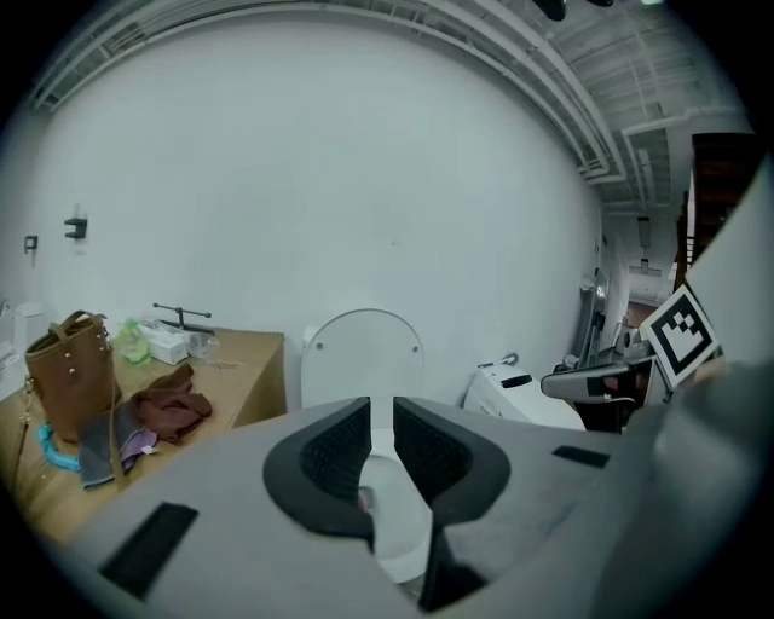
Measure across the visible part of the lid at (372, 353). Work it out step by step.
Physical size ≈ 34.2 cm
Opposite edges: (303, 361), (421, 348)
Apparent size = √((421 - 303)² + (361 - 348)²) = 119 px
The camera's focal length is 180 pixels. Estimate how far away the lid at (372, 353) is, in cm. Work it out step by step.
Depth = focal length × physical size / apparent size = 180 × 34.2 / 119 = 51.7 cm
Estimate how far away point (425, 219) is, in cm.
71.4
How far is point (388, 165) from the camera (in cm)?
62.3
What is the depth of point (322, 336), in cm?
46.2
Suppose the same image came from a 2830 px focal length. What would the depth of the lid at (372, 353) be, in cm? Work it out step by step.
Depth = focal length × physical size / apparent size = 2830 × 34.2 / 119 = 813.3 cm
